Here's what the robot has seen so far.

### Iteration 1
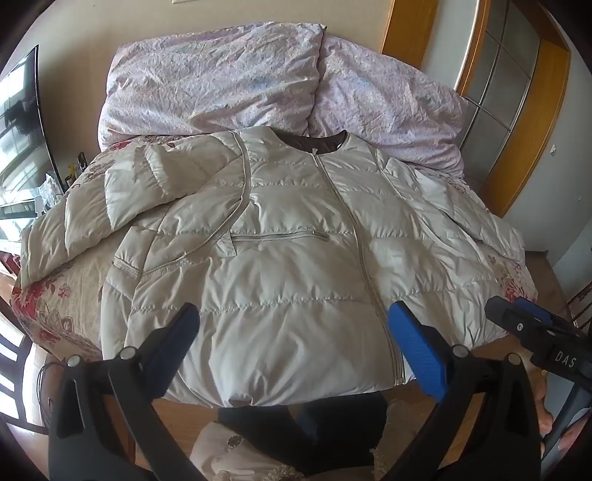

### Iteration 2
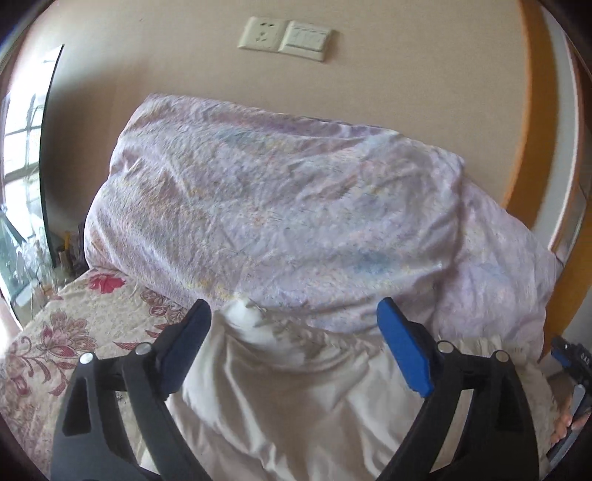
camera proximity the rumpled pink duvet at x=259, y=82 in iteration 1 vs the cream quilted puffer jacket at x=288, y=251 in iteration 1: the cream quilted puffer jacket

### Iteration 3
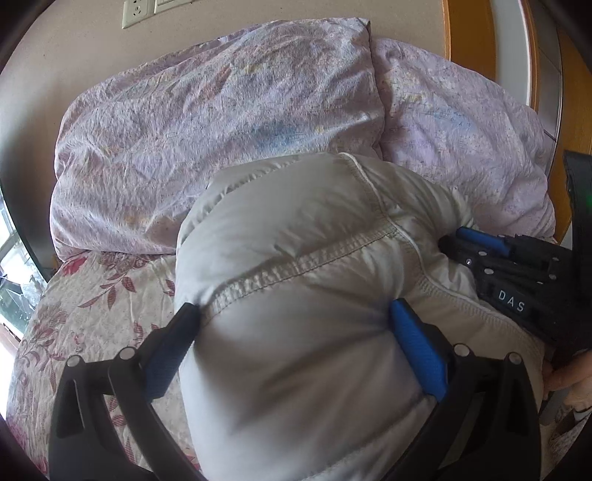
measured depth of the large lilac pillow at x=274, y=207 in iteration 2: 30.5 cm
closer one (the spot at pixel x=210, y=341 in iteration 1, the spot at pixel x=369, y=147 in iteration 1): the spot at pixel x=210, y=341 in iteration 1
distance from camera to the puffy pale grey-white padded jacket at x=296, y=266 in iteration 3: 10.9 cm
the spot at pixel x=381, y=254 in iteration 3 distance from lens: 11.9 cm
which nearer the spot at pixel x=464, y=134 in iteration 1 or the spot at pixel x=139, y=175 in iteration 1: the spot at pixel x=139, y=175 in iteration 1
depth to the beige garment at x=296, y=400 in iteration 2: 14.7 cm
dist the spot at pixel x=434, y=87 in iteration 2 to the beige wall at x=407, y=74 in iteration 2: 6.2 cm
